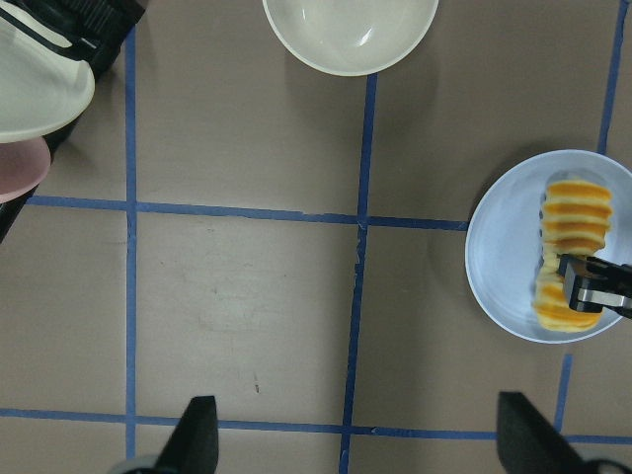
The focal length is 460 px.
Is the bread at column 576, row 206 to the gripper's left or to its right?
right
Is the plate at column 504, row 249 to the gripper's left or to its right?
right
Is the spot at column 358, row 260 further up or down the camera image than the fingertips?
up
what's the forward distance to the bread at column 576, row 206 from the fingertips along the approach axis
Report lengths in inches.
about 11.5 inches
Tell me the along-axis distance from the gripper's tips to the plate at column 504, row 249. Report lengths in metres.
about 0.328 metres
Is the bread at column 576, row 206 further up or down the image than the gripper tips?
up
